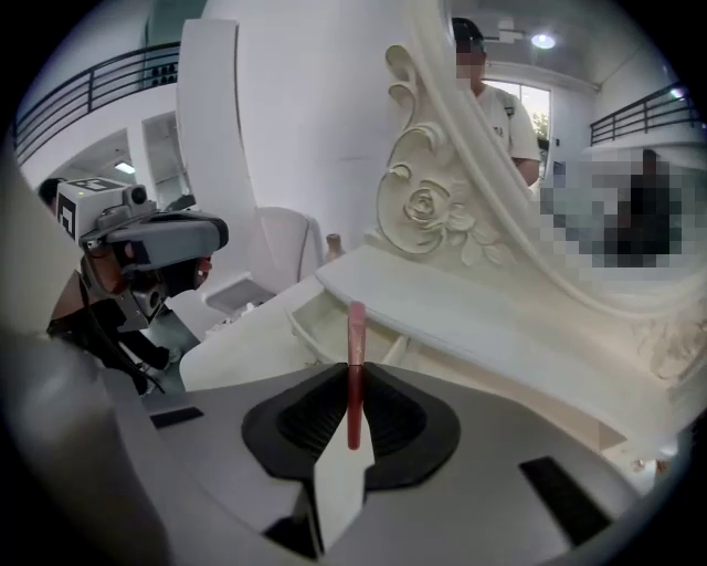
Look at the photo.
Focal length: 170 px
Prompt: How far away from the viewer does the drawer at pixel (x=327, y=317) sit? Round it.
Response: about 0.28 m

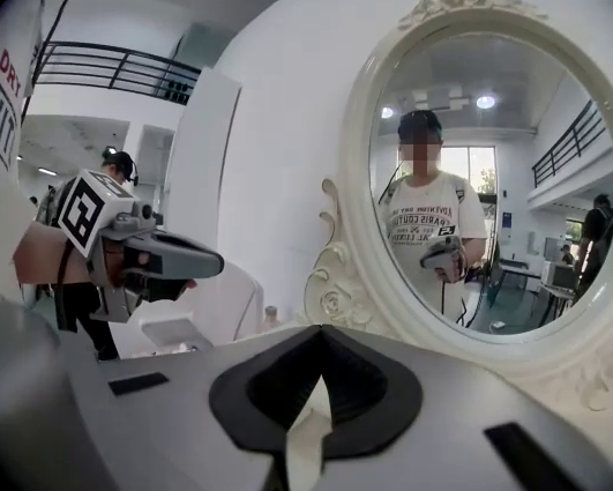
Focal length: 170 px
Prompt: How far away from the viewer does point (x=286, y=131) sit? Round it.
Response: about 0.48 m

